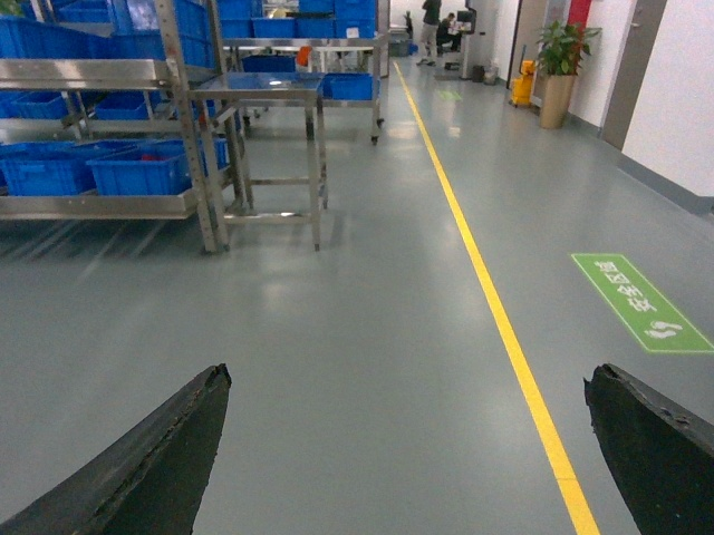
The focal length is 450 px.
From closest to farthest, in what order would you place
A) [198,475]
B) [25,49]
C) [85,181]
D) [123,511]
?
[123,511] → [198,475] → [25,49] → [85,181]

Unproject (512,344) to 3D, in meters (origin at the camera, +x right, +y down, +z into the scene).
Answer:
(0.546, 0.248, 1.646)

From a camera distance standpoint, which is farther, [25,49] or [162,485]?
[25,49]

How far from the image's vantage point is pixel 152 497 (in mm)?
69

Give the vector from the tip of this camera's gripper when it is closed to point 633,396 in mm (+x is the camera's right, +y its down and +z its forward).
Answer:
(44, 1, -13)

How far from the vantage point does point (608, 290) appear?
197.7 centimetres

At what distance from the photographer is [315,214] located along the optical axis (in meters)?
2.179

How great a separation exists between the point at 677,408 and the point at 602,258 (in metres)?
2.439

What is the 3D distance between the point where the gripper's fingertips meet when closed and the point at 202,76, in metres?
2.347

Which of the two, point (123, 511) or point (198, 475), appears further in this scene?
point (198, 475)

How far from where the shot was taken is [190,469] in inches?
3.18

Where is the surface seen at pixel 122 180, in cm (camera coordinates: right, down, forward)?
(-105.2, -42.7, 193.3)

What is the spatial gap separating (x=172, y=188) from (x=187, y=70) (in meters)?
0.529

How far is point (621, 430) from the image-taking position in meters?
0.089

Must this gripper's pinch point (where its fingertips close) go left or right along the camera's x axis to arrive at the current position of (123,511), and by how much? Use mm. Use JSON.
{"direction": "left", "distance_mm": 42}

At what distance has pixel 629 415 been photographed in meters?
0.087

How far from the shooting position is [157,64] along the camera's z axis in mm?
1699

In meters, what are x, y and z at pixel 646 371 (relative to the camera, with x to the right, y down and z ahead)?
(0.971, 0.323, 1.530)

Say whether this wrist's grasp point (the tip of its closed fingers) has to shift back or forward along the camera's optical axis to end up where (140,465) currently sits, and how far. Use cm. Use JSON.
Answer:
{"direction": "back", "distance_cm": 3.4}

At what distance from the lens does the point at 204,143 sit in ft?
6.524

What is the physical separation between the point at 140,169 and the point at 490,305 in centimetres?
159.7

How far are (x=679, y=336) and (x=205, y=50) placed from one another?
8.389ft

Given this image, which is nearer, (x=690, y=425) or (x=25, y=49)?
(x=690, y=425)

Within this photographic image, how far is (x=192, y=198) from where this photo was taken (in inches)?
80.97

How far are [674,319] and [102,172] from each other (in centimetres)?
246.9

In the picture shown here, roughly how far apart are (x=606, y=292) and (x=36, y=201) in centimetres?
252.7

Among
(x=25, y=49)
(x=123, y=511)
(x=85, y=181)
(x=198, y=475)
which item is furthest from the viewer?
(x=85, y=181)
